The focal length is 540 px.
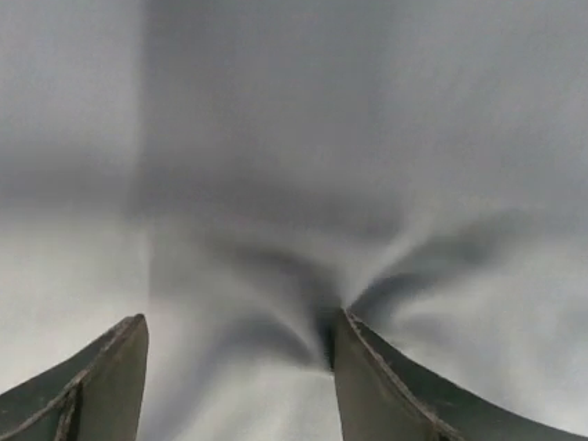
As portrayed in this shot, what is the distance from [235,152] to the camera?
13.8 cm

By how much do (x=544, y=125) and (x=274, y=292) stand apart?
0.081m

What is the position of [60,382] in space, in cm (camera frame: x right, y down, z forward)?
(-4.1, 2.8, 8.9)

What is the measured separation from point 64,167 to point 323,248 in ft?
0.240

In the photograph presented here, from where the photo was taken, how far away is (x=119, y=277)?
0.157 meters

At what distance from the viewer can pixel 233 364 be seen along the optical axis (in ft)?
0.568

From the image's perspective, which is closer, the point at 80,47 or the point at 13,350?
the point at 80,47

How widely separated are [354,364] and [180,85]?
0.076 m

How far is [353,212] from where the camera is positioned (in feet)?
0.478

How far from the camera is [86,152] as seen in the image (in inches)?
5.44

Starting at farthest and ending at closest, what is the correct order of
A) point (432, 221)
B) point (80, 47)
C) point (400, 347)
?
point (400, 347)
point (432, 221)
point (80, 47)

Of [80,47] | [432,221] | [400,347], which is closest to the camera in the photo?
[80,47]

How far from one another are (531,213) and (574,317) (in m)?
0.039

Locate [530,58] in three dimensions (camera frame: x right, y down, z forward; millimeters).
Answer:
(52, -35, 127)

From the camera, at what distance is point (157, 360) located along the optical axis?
0.568 feet

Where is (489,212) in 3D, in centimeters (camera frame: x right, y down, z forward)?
(5.0, -0.2, 14.5)

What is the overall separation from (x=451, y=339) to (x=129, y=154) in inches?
4.26

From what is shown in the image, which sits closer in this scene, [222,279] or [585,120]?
[585,120]

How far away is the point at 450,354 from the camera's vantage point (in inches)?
6.66

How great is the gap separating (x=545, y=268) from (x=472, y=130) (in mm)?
47

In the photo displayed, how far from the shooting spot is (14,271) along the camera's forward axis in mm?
157

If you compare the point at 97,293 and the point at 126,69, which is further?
the point at 97,293

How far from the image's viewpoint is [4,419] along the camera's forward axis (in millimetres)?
71
